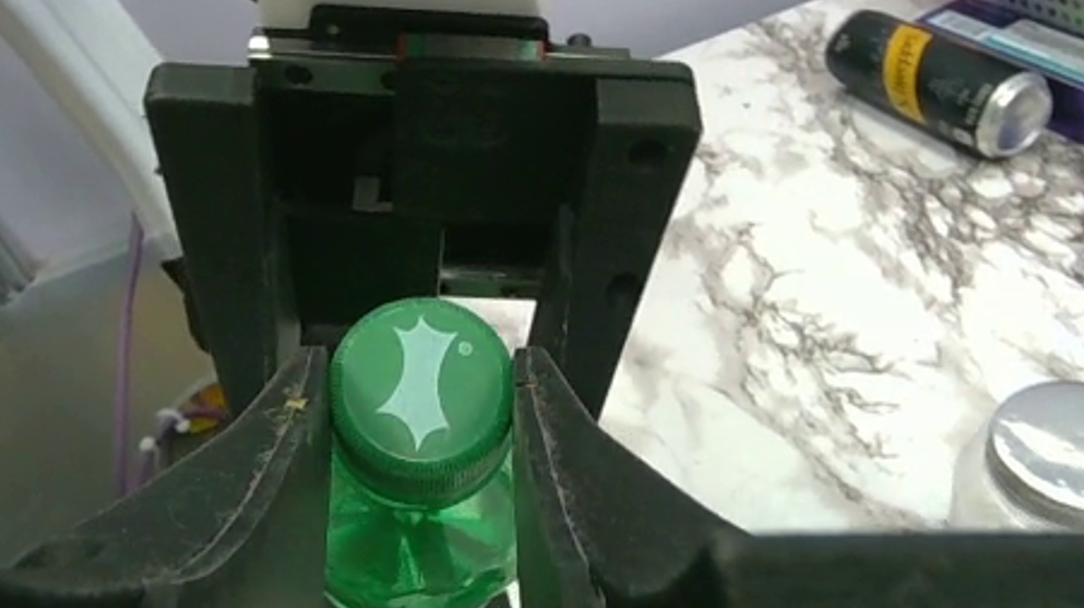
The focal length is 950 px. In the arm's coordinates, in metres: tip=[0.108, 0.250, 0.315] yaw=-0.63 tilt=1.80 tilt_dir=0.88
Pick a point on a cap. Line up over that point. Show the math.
Cap: pixel (419, 371)
Where the gripper would land: (427, 370)
Gap right in the picture ≈ 0.001 m
Gap up in the picture ≈ -0.009 m
Picture right, in the arm's axes = (cos(yaw), sin(yaw)) = (cos(-0.63), sin(-0.63)) = (0.808, -0.589)
Picture up, in the arm's axes = (-sin(yaw), cos(yaw)) = (0.589, 0.808)
Move = gap right · picture right + gap up · picture up = 0.001 · (0.808, -0.589) + (-0.009) · (0.589, 0.808) = (-0.004, -0.008) m
Goal = tip + move = (0.108, 0.250) + (-0.004, -0.008) = (0.104, 0.242) m
Distance to move = √((-0.004)² + (-0.008)²) = 0.009 m
Already lined up (within 0.02 m)? 0.009 < 0.02, so yes
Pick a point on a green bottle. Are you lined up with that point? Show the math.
Green bottle: pixel (419, 541)
Where the gripper would land: (427, 370)
Gap right in the picture ≈ -0.007 m
Gap up in the picture ≈ -0.016 m
Picture right, in the arm's axes = (cos(yaw), sin(yaw)) = (cos(-0.63), sin(-0.63)) = (0.808, -0.589)
Picture up, in the arm's axes = (-sin(yaw), cos(yaw)) = (0.589, 0.808)
Move = gap right · picture right + gap up · picture up = -0.007 · (0.808, -0.589) + (-0.016) · (0.589, 0.808) = (-0.015, -0.009) m
Goal = tip + move = (0.108, 0.250) + (-0.015, -0.009) = (0.093, 0.241) m
Distance to move = √((-0.015)² + (-0.009)²) = 0.017 m
Lined up (within 0.02 m)? 0.017 < 0.02, so yes
